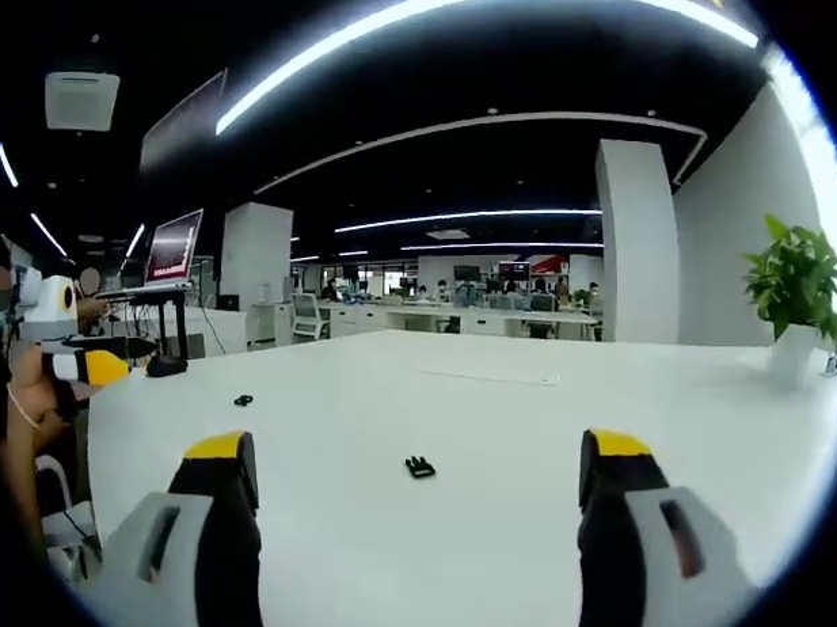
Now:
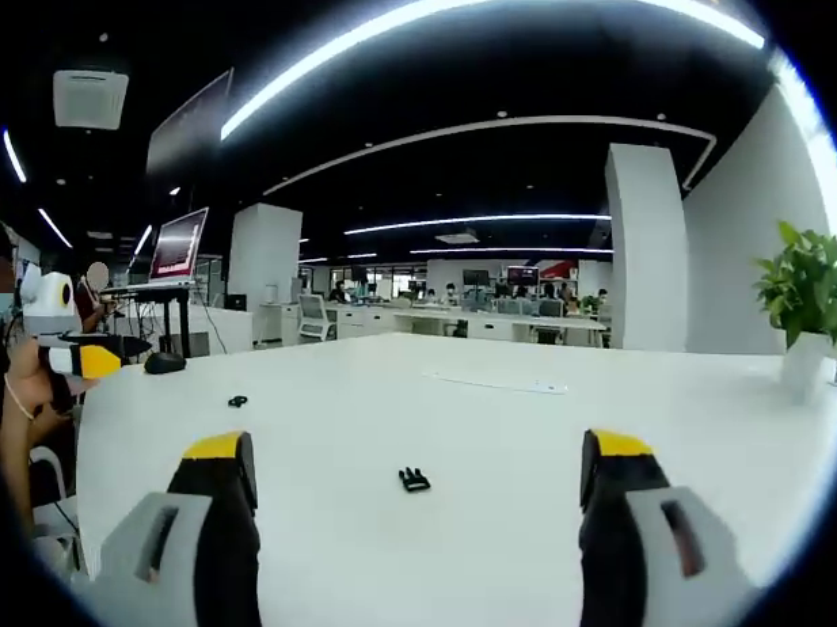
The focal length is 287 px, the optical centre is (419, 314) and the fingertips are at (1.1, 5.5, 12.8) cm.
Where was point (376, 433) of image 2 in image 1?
[378, 426]
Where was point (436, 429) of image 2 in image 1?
[436, 420]
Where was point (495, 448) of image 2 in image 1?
[494, 437]
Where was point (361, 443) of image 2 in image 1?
[365, 435]
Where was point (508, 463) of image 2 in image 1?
[507, 450]
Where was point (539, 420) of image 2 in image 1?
[535, 411]
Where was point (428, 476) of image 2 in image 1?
[432, 463]
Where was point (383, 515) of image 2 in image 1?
[391, 500]
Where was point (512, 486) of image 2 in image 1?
[512, 471]
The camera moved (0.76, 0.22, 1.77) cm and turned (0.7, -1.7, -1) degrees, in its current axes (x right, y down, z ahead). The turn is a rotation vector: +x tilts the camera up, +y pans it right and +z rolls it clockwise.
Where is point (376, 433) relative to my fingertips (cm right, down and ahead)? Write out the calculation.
Same point in image 1: (378, 426)
Lens distortion: small
Corrected for the turn = (378, 426) rotated by (-0.7, 1.7, 1) degrees = (385, 429)
Disparity in x = 385 − 376 = 9 px, too small to triangulate
Depth by eye ≈ 29.6 cm
Right of the camera ≈ -4.8 cm
Down from the camera ≈ 13.2 cm
Offset = (right, down, depth) − fingertips = (-4.8, 13.2, 29.6) − (1.1, 5.5, 12.8) = (-5.9, 7.7, 16.8) cm
Between the fingers? no
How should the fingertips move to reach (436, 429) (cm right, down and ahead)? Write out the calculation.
Same point in image 1: (436, 420)
Lens distortion: small
Corrected for the turn = (436, 420) rotated by (-0.7, 1.7, 1) degrees = (443, 425)
Disparity in x = 443 − 436 = 7 px, too small to triangulate
Depth by eye ≈ 31.3 cm
Right of the camera ≈ 1.9 cm
Down from the camera ≈ 13.4 cm
Offset = (right, down, depth) − fingertips = (1.9, 13.4, 31.3) − (1.1, 5.5, 12.8) = (0.8, 7.9, 18.5) cm
Between the fingers? no
